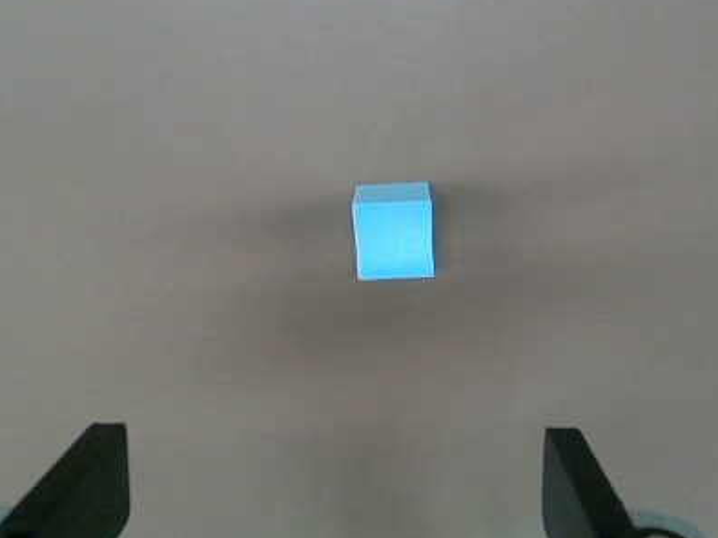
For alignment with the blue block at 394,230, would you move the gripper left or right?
right
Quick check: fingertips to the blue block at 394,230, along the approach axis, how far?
36.7 cm
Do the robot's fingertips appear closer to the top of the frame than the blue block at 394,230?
no
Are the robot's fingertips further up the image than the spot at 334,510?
yes
